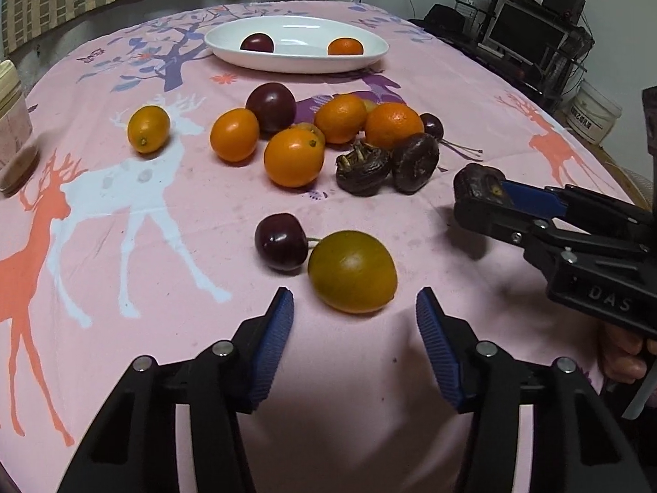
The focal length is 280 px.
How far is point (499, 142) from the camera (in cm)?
27.9
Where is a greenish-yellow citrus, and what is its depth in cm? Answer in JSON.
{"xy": [352, 271], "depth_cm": 11.4}
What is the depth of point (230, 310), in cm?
12.2
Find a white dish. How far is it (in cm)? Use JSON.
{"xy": [376, 55], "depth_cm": 28.9}
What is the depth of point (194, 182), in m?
0.165
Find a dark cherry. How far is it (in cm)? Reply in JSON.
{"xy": [281, 240], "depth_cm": 12.7}
